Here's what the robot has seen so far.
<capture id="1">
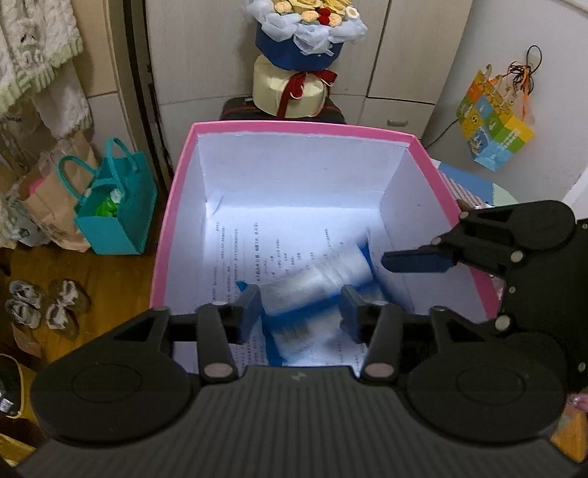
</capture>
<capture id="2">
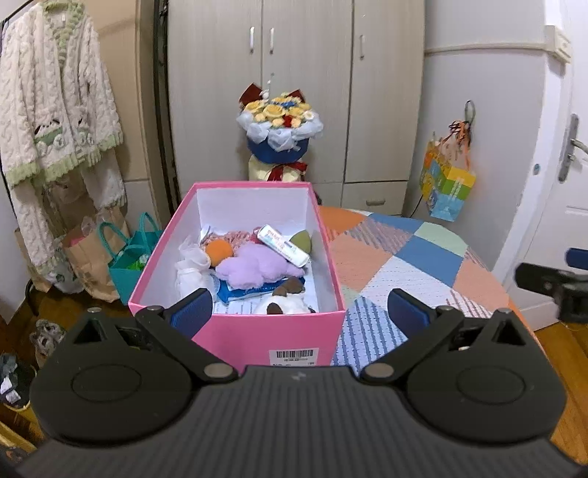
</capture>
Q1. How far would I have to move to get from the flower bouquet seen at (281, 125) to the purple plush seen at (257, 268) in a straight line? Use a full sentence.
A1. A straight line from the flower bouquet seen at (281, 125) to the purple plush seen at (257, 268) would be 0.530 m long.

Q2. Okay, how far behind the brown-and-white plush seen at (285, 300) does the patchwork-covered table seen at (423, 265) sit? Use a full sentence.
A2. The patchwork-covered table seen at (423, 265) sits deeper in the scene than the brown-and-white plush seen at (285, 300), by 0.164 m.

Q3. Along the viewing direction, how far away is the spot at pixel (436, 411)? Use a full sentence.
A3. The spot at pixel (436, 411) lies at roughly 0.042 m from the camera.

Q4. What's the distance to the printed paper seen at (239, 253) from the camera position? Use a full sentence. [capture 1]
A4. The printed paper seen at (239, 253) has a depth from the camera of 0.259 m.

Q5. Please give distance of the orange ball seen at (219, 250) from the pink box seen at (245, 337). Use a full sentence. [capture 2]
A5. The pink box seen at (245, 337) lies at a distance from the orange ball seen at (219, 250) of about 0.162 m.

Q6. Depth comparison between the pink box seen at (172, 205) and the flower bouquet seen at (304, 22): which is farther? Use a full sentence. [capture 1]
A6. Checking the pink box seen at (172, 205) against the flower bouquet seen at (304, 22), the farther from the camera turns out to be the flower bouquet.

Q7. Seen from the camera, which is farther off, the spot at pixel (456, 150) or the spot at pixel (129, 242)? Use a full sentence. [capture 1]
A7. Checking the spot at pixel (456, 150) against the spot at pixel (129, 242), the farther from the camera turns out to be the spot at pixel (456, 150).

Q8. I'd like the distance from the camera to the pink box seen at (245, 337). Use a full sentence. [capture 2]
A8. The pink box seen at (245, 337) lies at roughly 0.233 m from the camera.

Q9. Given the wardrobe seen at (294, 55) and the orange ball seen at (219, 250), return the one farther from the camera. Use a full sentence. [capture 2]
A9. Measured from the camera, the farther of the wardrobe seen at (294, 55) and the orange ball seen at (219, 250) is the wardrobe.

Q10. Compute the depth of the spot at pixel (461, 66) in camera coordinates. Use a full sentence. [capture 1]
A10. Looking through the camera, the spot at pixel (461, 66) is about 0.777 m away.

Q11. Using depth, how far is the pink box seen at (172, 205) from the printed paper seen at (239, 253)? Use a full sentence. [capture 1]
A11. The distance of the pink box seen at (172, 205) from the printed paper seen at (239, 253) is about 0.113 m.

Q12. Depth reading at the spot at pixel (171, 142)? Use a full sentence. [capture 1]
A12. The depth of the spot at pixel (171, 142) is 0.842 m.

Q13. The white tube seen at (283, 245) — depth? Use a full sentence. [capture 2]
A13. From the lens, the white tube seen at (283, 245) is about 0.384 m away.

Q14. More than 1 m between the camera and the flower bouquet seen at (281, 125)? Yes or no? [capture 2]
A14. no

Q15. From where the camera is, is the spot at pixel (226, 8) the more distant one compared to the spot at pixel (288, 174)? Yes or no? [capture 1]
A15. yes

